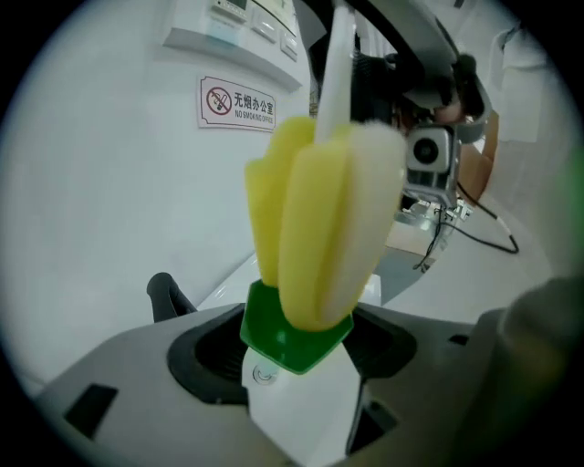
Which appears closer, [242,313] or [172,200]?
[242,313]

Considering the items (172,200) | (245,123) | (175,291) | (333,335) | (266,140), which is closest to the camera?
(333,335)

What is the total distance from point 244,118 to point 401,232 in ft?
8.355

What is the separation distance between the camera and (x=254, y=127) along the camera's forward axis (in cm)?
30.8

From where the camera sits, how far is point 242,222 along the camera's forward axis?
0.379 metres

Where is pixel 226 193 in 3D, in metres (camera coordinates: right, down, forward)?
(-0.162, -0.097, 0.310)

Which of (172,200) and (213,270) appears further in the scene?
(213,270)

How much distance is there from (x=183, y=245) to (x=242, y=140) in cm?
28.6

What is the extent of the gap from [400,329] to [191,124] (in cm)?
36.9

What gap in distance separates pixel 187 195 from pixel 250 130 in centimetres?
23.3

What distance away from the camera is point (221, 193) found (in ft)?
0.974

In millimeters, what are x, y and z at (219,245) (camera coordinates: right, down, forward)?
(-190, 32, 328)

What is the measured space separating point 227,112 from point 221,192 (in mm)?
189

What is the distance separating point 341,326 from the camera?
0.204 ft

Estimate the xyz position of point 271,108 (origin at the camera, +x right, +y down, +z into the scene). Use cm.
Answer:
(-6.5, -38.0, 32.6)

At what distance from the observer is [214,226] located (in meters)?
0.305

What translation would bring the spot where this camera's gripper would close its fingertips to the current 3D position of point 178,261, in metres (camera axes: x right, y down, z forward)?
(-0.250, 0.006, 0.127)

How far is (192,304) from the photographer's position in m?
0.280

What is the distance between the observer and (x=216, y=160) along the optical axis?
25.9 cm

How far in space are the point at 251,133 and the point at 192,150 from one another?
17.1 centimetres

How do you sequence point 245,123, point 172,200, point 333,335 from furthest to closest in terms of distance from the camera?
1. point 245,123
2. point 172,200
3. point 333,335

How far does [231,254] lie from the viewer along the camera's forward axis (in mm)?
369

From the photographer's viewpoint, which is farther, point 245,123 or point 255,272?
point 255,272

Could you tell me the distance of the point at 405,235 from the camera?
1.857m

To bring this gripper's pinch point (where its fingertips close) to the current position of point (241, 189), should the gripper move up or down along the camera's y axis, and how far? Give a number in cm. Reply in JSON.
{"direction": "up", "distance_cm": 17.2}

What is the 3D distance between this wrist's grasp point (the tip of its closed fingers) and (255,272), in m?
0.303

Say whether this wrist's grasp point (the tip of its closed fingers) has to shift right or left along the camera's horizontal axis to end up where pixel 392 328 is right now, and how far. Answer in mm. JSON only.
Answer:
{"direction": "right", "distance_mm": 36}
